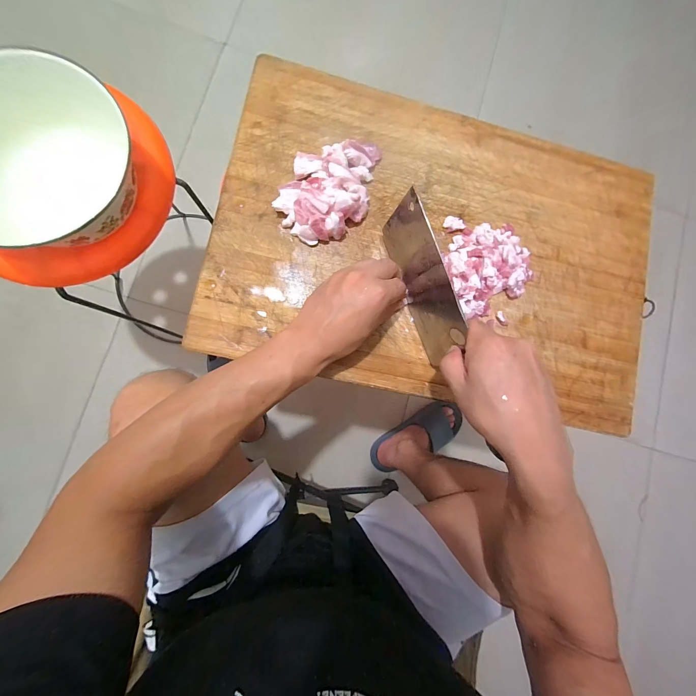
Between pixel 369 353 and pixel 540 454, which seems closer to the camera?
pixel 540 454

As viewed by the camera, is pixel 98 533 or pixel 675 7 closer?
pixel 98 533

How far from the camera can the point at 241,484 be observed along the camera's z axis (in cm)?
41.4

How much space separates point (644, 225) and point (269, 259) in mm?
534

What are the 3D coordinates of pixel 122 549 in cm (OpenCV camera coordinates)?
(-16.2, 14.5, 21.2)

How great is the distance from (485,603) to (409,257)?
43.2 cm

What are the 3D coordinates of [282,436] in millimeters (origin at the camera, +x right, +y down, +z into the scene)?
(-174, 237, 784)

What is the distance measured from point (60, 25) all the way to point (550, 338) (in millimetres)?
1470

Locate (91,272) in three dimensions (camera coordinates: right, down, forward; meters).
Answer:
(-0.332, -0.098, 0.382)

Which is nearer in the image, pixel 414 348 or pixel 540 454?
pixel 540 454

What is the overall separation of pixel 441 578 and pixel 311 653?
7.18 inches

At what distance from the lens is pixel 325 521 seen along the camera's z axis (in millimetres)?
547

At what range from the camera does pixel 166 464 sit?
243 millimetres

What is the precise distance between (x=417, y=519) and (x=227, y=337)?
377 millimetres

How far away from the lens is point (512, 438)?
23.1cm

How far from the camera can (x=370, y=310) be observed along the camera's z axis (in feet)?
0.94

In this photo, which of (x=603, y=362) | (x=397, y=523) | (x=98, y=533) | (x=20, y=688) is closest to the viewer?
(x=20, y=688)

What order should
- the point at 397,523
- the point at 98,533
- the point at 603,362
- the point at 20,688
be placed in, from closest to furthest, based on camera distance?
the point at 20,688 → the point at 98,533 → the point at 603,362 → the point at 397,523

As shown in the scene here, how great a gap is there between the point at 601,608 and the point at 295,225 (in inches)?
19.00

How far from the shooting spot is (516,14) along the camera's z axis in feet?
3.36

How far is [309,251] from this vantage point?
36.5 cm

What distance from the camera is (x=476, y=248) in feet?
1.24

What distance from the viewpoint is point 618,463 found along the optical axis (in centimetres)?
96.4
